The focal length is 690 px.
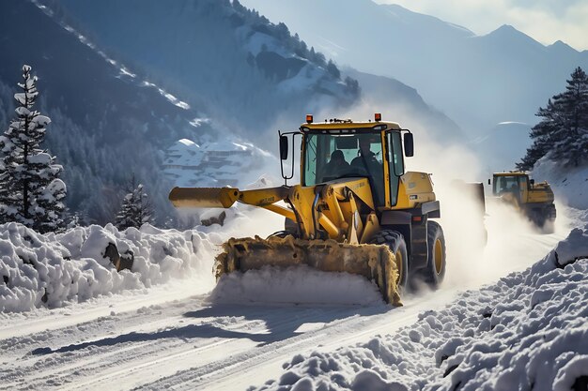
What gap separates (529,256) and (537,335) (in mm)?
13227

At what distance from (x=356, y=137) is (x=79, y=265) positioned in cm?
478

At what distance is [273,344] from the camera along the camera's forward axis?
6.63m

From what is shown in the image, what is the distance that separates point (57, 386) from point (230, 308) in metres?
4.03

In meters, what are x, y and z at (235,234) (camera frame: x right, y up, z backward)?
(-1.52, -1.02, -17.91)

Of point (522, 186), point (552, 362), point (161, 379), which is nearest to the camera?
point (552, 362)

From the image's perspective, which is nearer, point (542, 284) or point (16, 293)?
point (542, 284)

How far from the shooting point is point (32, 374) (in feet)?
18.1

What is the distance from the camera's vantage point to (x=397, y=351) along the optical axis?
571 cm

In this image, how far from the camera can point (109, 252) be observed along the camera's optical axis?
11172mm

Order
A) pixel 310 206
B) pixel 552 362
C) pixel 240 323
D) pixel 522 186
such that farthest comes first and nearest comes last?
pixel 522 186 → pixel 310 206 → pixel 240 323 → pixel 552 362

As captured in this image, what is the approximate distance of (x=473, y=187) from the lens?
16.8 metres

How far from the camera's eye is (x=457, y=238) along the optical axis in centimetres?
1455

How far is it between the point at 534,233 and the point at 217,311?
60.8 ft

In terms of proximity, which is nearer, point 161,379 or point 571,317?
point 571,317

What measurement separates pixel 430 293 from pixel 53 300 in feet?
18.8

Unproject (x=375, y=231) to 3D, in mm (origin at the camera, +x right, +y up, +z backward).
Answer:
(1290, -567, -10984)

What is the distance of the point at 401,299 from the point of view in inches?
399

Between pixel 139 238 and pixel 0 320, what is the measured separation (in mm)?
4285

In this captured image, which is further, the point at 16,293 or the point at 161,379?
the point at 16,293

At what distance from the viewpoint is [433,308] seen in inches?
354

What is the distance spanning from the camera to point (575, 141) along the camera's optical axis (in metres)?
51.8

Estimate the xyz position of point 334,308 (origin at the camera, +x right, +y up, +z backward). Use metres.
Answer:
(0.53, -1.46, -8.89)
